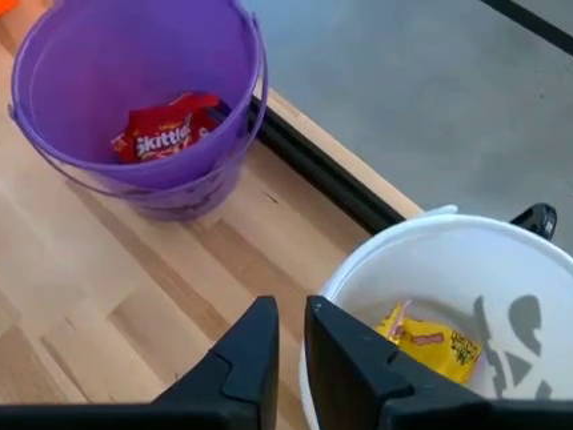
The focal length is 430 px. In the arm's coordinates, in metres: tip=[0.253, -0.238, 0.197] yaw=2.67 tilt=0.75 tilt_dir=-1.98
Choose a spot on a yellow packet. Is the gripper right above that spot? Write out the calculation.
Yellow packet: at (432, 342)
Going straight down, the gripper lands at: (288, 377)
Gap right in the image: about 0.094 m
Gap up in the image: about 0.020 m
Image right, in the arm's axes = (cos(yaw), sin(yaw)) = (cos(2.67), sin(2.67)) = (-0.891, 0.454)
Image up, in the arm's axes = (-sin(yaw), cos(yaw)) = (-0.454, -0.891)
Move = gap right * image right + gap up * image up = 0.094 * (-0.891, 0.454) + 0.020 * (-0.454, -0.891) = (-0.093, 0.025) m
Goal = tip + move = (0.253, -0.238) + (-0.093, 0.025) = (0.160, -0.213) m
Length of the move = sqrt((-0.093)^2 + 0.025^2) = 0.096 m
Lined up (within 0.02 m)? 0.096 >= 0.02, so no
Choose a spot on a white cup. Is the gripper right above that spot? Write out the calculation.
White cup: at (513, 266)
Going straight down, the gripper lands at: (288, 377)
Gap right in the image: about 0.116 m
Gap up in the image: about 0.047 m
Image right, in the arm's axes = (cos(yaw), sin(yaw)) = (cos(2.67), sin(2.67)) = (-0.891, 0.454)
Image up, in the arm's axes = (-sin(yaw), cos(yaw)) = (-0.454, -0.891)
Move = gap right * image right + gap up * image up = 0.116 * (-0.891, 0.454) + 0.047 * (-0.454, -0.891) = (-0.125, 0.011) m
Goal = tip + move = (0.253, -0.238) + (-0.125, 0.011) = (0.128, -0.227) m
Length of the move = sqrt((-0.125)^2 + 0.011^2) = 0.125 m
Lined up (within 0.02 m)? 0.125 >= 0.02, so no
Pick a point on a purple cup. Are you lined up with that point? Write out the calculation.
Purple cup: at (87, 80)
Going straight down, the gripper lands at: (288, 377)
Gap right in the image: about -0.140 m
Gap up in the image: about 0.197 m
Image right, in the arm's axes = (cos(yaw), sin(yaw)) = (cos(2.67), sin(2.67)) = (-0.891, 0.454)
Image up, in the arm's axes = (-sin(yaw), cos(yaw)) = (-0.454, -0.891)
Move = gap right * image right + gap up * image up = -0.140 * (-0.891, 0.454) + 0.197 * (-0.454, -0.891) = (0.035, -0.239) m
Goal = tip + move = (0.253, -0.238) + (0.035, -0.239) = (0.288, -0.477) m
Length of the move = sqrt(0.035^2 + (-0.239)^2) = 0.242 m
Lined up (within 0.02 m)? 0.242 >= 0.02, so no
